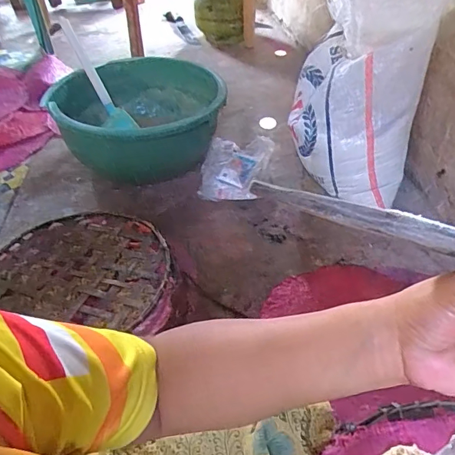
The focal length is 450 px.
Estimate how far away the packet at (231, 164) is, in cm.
118.3
